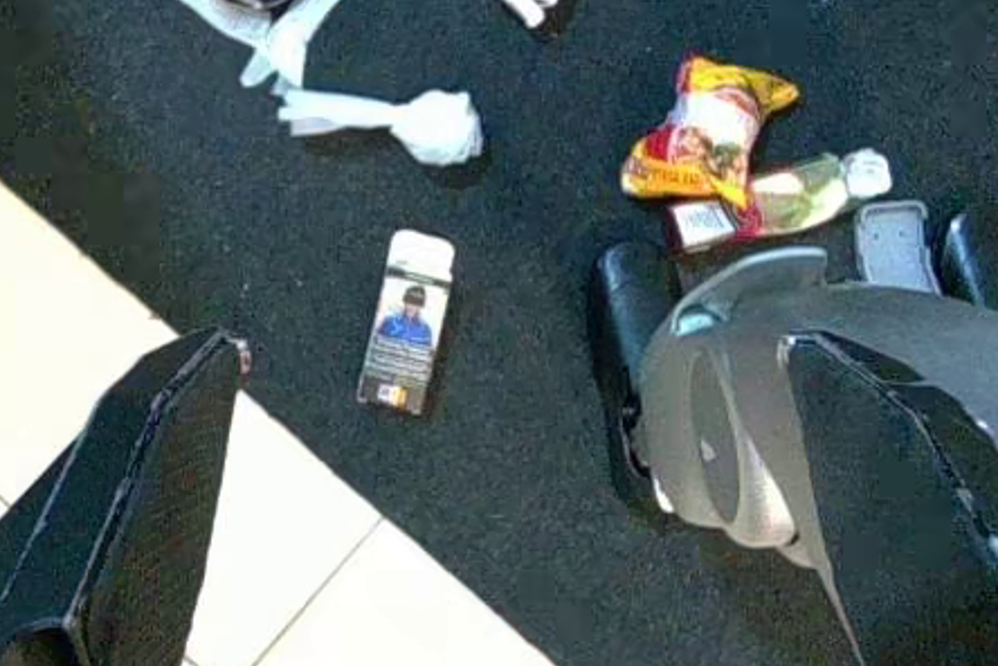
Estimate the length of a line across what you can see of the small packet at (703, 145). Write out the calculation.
Actual size ≈ 9.5 cm
Endpoints: (680, 196), (740, 68)
Size in pixels = √((740 - 680)² + (196 - 68)²) = 141 px
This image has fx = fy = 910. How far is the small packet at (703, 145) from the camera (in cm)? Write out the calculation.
Depth = focal length × actual size / size in pixels = 910 × 9.5 / 141 = 61.3 cm
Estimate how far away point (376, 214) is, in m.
0.652
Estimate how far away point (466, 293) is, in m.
0.653
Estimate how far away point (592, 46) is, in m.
0.644
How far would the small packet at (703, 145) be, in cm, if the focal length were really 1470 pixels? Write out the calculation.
Depth = focal length × actual size / size in pixels = 1470 × 9.5 / 141 = 99.0 cm
